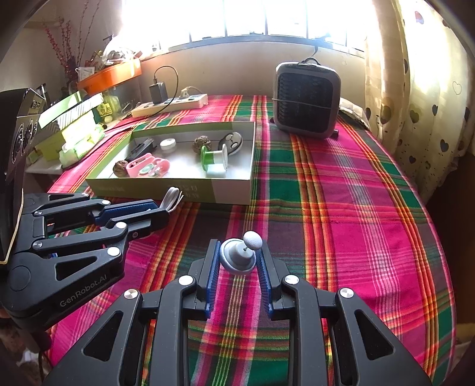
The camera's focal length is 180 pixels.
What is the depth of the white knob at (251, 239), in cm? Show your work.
Actual size ~ 1.2 cm
Opposite edges: (243, 236), (262, 244)
Apparent size = sqrt((262 - 243)**2 + (244 - 236)**2) = 21 px
Depth = focal length * actual size / apparent size = 180 * 1.2 / 21 = 10.3 cm
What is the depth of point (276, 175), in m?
0.23
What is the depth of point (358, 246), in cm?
14.8
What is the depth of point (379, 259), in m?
0.13
